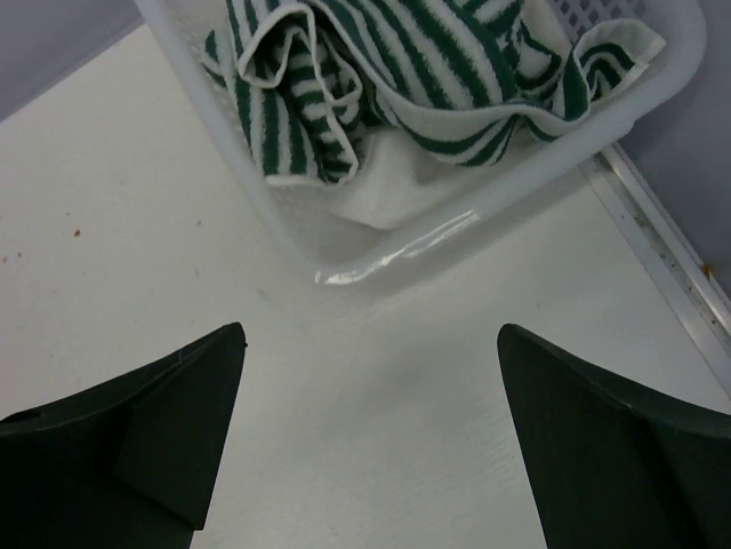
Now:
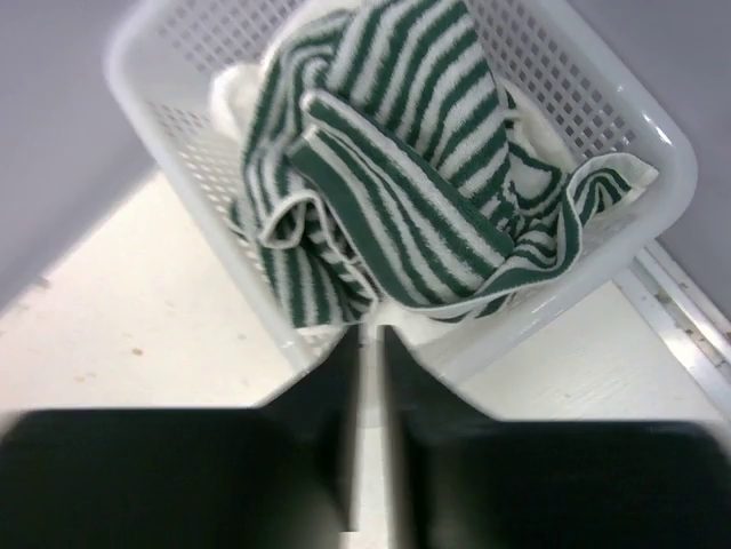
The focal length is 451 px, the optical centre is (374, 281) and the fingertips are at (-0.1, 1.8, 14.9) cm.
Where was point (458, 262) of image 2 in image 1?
[459, 88]
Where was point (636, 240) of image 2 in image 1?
[637, 109]
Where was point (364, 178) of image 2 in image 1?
[364, 7]
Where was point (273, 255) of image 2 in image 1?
[250, 93]
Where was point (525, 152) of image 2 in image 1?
[528, 32]
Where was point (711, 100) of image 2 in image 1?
out of view
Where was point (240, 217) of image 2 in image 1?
[217, 48]
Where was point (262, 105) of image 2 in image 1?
out of view
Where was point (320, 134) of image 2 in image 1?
out of view
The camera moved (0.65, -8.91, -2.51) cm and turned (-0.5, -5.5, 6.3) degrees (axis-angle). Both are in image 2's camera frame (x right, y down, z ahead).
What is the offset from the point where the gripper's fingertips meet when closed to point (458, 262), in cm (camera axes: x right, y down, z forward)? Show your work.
Match in image 1: (459, 88)
Lens distortion: small
With the camera's turn undone = (459, 88) rotated by (0.5, 5.5, -6.3) degrees = (482, 68)
Shift in y = 68 − 262 = -194 px
Pixels from centre = 68 − 281 = -213 px
Depth = (focal length × move down − pixels from centre × move ahead) / shift = (451 × (-8.91) − (-213) × (-2.51)) / (-194) = (-4018.41 − 534.63) / (-194) = -4553.04 / (-194) = 23.5 cm
Right of the camera = (x − centre x) × depth / focal length = (458 − 374) × 23.5 / 451 = 4.4 cm
Down from the camera = (y − centre y) × depth / focal length = (262 − 281) × 23.5 / 451 = -1.0 cm
From the fingertips = (right, down, depth) − fingertips = (4.4, -1.0, 23.5) − (-0.1, 1.8, 14.9) = (4.5, -2.8, 8.6) cm
Would closing now pinch that exact spot? no
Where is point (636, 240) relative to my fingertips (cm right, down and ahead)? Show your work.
Match in image 1: (637, 109)
Lens distortion: small
With the camera's turn undone = (637, 109) rotated by (0.5, 5.5, -6.3) degrees = (677, 61)
Shift in y = 61 − 240 = -179 px
Pixels from centre = 61 − 281 = -220 px
Depth = (focal length × move down − pixels from centre × move ahead) / shift = (451 × (-8.91) − (-220) × (-2.51)) / (-179) = (-4018.41 − 552.2) / (-179) = -4570.61 / (-179) = 25.5 cm
Right of the camera ≈ 15.0 cm
Down from the camera ≈ -2.3 cm
From the fingertips = (right, down, depth) − fingertips = (15.0, -2.3, 25.5) − (-0.1, 1.8, 14.9) = (15.1, -4.1, 10.6) cm
Would closing now pinch that exact spot? no
